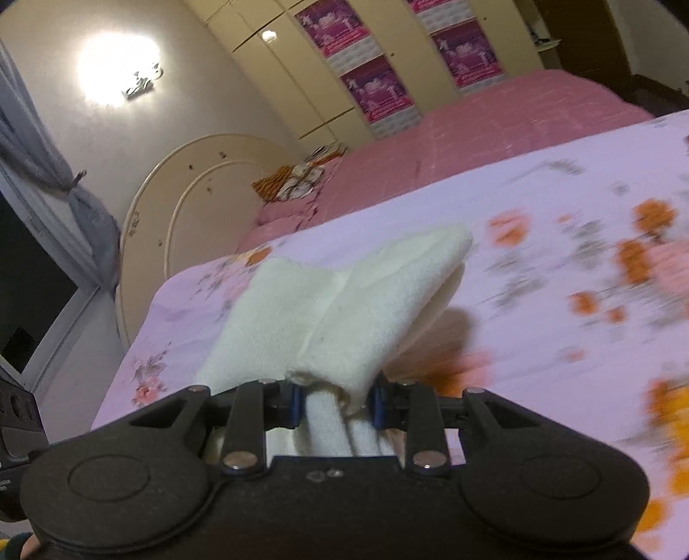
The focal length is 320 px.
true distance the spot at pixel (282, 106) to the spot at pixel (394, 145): 3.9 feet
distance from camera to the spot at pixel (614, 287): 0.6 feet
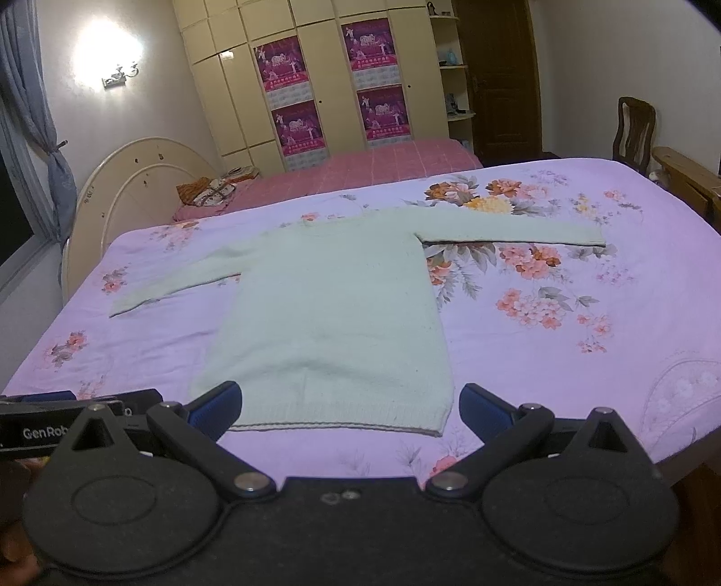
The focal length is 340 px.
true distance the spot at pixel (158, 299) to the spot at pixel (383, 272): 1.6 feet
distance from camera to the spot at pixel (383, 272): 1.9 feet
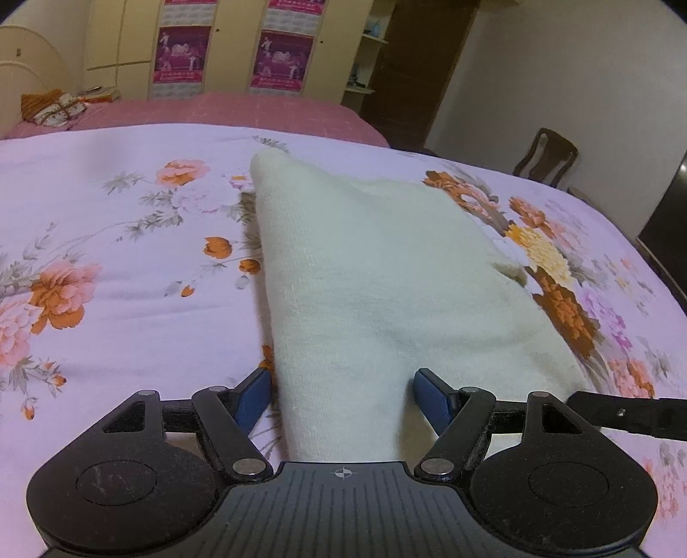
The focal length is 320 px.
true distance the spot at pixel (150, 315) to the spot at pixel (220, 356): 0.2 feet
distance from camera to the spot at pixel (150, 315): 0.5 feet
